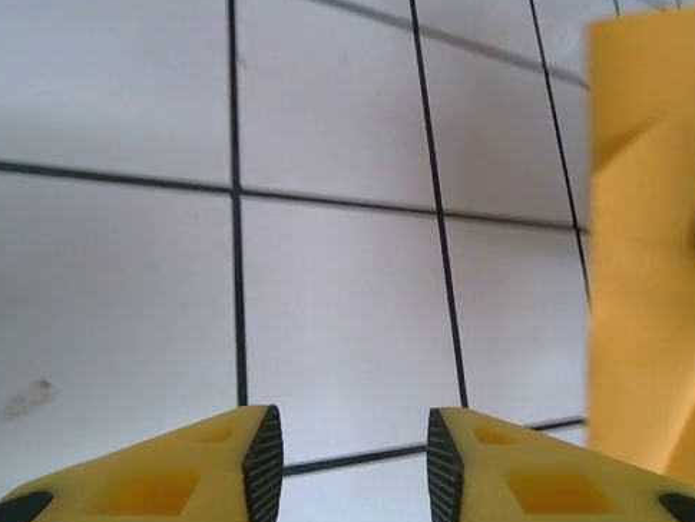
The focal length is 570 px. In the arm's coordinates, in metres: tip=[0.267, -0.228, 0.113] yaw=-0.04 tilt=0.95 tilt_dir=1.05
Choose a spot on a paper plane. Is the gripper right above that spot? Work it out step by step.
Paper plane: at (671, 294)
Going straight down, the gripper lands at: (170, 429)
Gap right in the picture ≈ 0.109 m
Gap up in the picture ≈ 0.036 m
Picture right, in the arm's axes = (cos(yaw), sin(yaw)) = (cos(-0.04), sin(-0.04)) = (0.999, -0.040)
Picture up, in the arm's axes = (-sin(yaw), cos(yaw)) = (0.040, 0.999)
Move = gap right * picture right + gap up * picture up = 0.109 * (0.999, -0.040) + 0.036 * (0.040, 0.999) = (0.110, 0.032) m
Goal = tip + move = (0.267, -0.228) + (0.110, 0.032) = (0.377, -0.196) m
Distance to move = sqrt(0.110^2 + 0.032^2) = 0.115 m
Lined up (within 0.02 m)? 0.115 >= 0.02, so no
